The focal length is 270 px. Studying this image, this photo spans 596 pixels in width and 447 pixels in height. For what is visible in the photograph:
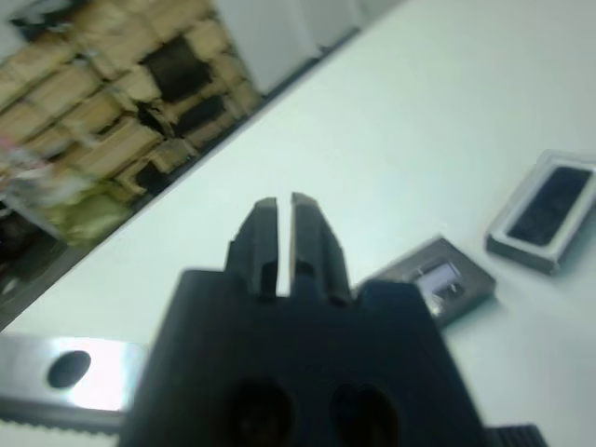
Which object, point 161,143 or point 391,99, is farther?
point 161,143

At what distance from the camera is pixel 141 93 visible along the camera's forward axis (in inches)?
84.23

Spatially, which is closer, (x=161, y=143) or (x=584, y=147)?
(x=584, y=147)

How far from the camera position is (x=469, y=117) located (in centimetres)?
33.8

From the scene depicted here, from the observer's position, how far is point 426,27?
1.823 feet

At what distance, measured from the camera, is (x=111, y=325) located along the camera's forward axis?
0.39 m

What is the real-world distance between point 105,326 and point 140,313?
64mm

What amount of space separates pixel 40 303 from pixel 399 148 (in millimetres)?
700

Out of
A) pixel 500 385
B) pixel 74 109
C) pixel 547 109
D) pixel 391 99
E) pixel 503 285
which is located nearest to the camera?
pixel 500 385

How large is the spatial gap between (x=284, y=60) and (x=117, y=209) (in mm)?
1894

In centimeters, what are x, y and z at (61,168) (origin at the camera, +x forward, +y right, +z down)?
(201.3, -161.9, -42.0)

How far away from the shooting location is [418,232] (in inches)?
10.55

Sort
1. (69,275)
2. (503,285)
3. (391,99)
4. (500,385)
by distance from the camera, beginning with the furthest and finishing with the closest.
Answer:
(69,275)
(391,99)
(503,285)
(500,385)

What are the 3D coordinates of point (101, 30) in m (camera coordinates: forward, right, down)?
(1.896, -1.261, -1.368)

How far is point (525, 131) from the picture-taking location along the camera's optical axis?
28.8 cm

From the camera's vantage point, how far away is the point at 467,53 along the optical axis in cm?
43.1

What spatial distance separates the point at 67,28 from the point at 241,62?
4.049 ft

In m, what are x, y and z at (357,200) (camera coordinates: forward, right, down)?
(0.333, 0.091, -0.030)

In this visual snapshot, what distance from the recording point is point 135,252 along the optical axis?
0.49 meters

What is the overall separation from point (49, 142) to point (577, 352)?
2742 mm

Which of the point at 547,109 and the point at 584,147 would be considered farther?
the point at 547,109

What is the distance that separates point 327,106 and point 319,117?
3.5 centimetres

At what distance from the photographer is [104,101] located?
2.06m
